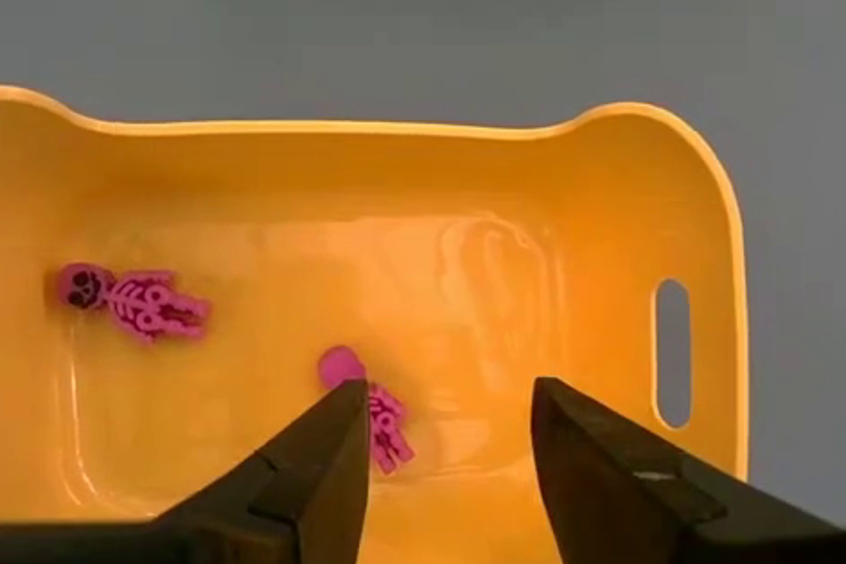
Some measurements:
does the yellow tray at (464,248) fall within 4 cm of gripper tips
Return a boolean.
False
